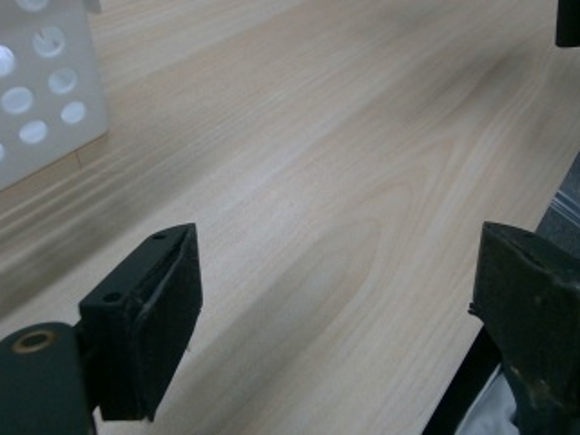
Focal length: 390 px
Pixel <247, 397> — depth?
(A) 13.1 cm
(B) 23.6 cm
A
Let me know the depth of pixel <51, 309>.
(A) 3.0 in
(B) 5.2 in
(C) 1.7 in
B
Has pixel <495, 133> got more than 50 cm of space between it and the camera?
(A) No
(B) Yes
A
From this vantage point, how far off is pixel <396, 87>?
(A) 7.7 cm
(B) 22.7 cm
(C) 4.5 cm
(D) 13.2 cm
B
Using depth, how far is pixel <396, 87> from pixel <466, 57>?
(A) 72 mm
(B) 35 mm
A
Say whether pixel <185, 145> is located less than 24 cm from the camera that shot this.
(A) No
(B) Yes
B
